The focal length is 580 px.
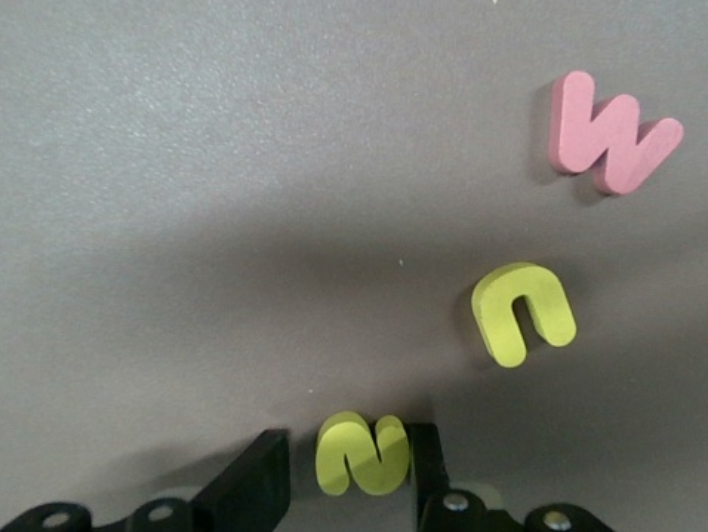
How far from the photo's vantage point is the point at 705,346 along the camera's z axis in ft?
0.528

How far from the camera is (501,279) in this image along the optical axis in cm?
14.6

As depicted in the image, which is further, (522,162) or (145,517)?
(522,162)

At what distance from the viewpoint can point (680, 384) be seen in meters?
0.162

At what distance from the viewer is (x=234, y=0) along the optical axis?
0.137 metres

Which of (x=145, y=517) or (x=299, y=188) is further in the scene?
(x=299, y=188)

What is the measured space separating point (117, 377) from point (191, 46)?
0.084 m

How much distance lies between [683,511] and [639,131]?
11.3cm

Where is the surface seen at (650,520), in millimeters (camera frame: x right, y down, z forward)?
(88, 75, 167)

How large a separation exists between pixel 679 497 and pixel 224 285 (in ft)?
0.475

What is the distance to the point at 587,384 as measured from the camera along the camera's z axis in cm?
16.0

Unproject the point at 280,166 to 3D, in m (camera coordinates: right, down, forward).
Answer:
(-0.018, -0.025, 0.144)

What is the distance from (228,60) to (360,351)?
81mm

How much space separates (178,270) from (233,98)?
45mm

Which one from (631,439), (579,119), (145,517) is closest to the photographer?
(145,517)

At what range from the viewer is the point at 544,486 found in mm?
163

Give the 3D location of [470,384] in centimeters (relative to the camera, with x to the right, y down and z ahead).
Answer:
(3.2, 3.2, 15.7)

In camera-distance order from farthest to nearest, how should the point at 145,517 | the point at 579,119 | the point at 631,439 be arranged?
the point at 631,439, the point at 579,119, the point at 145,517

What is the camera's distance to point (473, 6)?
142 mm

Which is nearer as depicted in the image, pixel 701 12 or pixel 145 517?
pixel 145 517

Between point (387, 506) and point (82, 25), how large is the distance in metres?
0.145

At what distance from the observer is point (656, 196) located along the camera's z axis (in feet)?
0.502

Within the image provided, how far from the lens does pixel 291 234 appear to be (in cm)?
14.7
